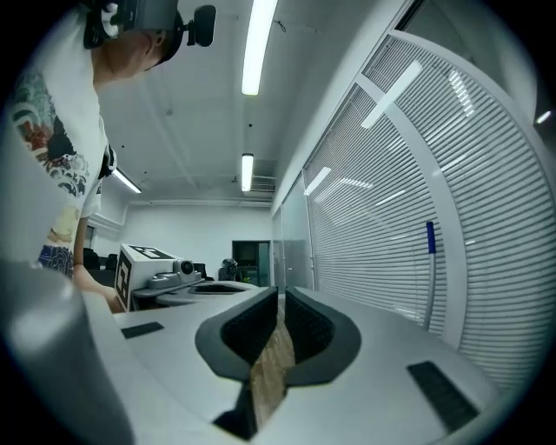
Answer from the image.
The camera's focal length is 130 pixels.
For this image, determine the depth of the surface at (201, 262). Close to 3.44 m.
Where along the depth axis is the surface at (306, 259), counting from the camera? I'd estimate 1.62 m.
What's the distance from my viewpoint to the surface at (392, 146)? It's about 0.54 m away.
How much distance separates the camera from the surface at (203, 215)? It's about 3.80 m away.
